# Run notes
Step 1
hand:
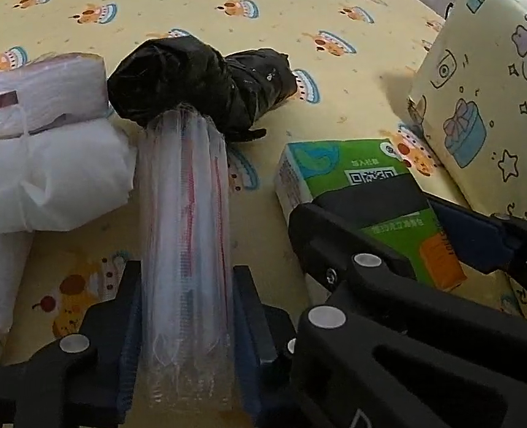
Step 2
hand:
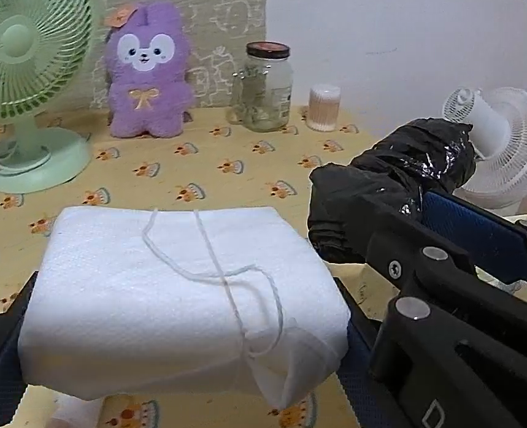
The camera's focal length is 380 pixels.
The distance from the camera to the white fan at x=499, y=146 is 27.9 inches.
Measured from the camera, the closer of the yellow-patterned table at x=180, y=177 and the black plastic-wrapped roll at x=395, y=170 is the black plastic-wrapped roll.
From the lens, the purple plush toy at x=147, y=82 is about 20.6 inches away.
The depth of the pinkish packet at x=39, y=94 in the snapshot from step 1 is 4.4 inches.
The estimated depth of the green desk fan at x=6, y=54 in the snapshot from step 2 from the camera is 11.2 inches.
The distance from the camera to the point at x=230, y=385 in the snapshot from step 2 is 3.5 inches.
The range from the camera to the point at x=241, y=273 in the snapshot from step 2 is 3.7 inches.
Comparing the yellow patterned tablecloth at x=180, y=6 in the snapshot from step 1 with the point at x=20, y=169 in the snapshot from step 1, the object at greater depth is the yellow patterned tablecloth at x=180, y=6 in the snapshot from step 1.
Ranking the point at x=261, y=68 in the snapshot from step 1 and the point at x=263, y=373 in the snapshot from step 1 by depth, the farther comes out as the point at x=261, y=68 in the snapshot from step 1.
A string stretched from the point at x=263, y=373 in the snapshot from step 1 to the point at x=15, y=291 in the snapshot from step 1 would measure 3.4 inches.
